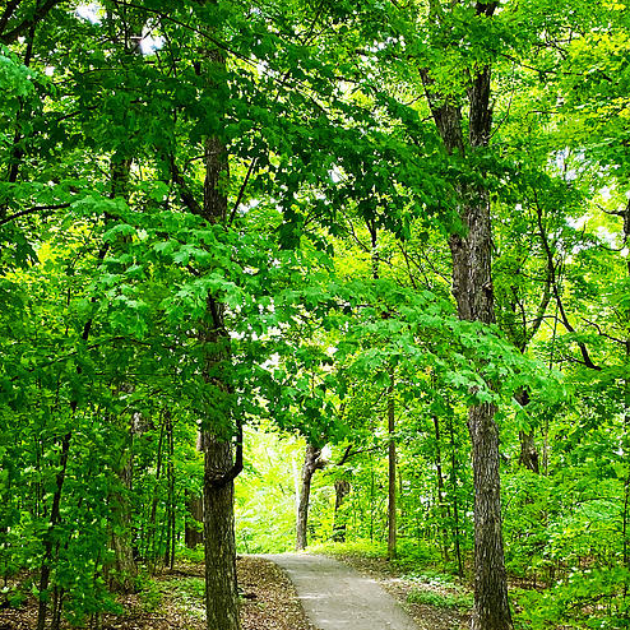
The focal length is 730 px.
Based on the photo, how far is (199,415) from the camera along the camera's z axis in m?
6.57

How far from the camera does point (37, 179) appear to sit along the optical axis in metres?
5.20

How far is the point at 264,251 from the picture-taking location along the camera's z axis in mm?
4728

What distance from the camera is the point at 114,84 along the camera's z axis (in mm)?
5223

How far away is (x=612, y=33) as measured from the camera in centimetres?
793

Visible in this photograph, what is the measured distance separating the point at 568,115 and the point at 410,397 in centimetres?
387

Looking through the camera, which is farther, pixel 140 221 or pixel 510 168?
pixel 510 168

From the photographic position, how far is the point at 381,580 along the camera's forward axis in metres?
18.3

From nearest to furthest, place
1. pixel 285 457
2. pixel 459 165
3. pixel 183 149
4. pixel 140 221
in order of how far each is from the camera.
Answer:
pixel 140 221, pixel 459 165, pixel 183 149, pixel 285 457

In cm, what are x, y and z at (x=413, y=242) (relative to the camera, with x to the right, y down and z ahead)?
(231, -164, 1679)

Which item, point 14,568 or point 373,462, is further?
point 373,462

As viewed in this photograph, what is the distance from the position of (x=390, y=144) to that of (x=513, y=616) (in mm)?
10251

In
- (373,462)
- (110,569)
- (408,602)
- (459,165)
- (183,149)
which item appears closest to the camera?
(459,165)

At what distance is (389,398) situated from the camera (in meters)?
17.3

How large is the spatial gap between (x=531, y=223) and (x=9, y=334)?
268 inches

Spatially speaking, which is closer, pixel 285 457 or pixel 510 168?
pixel 510 168

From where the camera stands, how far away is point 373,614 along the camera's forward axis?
1417cm

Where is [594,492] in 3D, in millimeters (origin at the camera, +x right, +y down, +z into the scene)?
(4818, 3055, 11802)

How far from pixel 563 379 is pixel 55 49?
16.7 feet

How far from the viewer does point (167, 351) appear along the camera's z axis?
602 centimetres

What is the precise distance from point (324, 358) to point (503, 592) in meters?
7.96

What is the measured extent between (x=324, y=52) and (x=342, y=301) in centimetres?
261

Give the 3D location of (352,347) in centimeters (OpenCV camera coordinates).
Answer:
(27, 23, 499)
